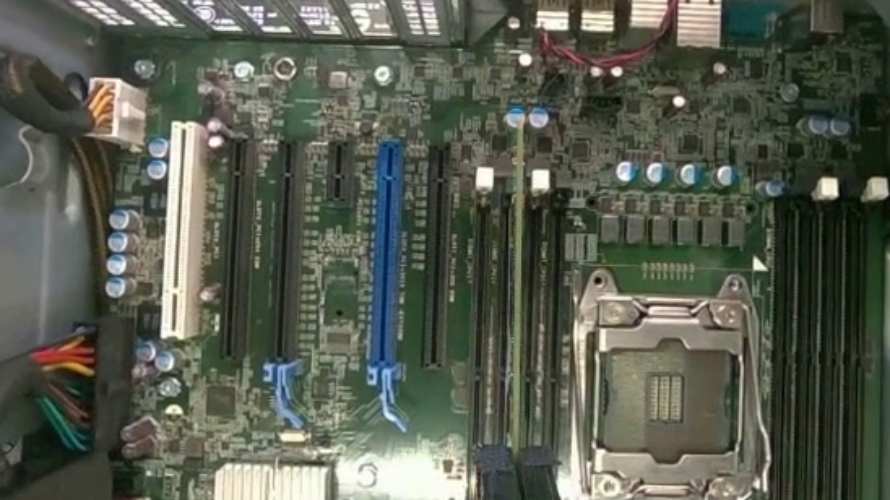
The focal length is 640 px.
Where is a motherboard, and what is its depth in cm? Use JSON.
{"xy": [398, 260], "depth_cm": 26.2}
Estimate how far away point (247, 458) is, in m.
0.261
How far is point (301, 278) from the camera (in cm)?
26.4
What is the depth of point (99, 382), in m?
0.239
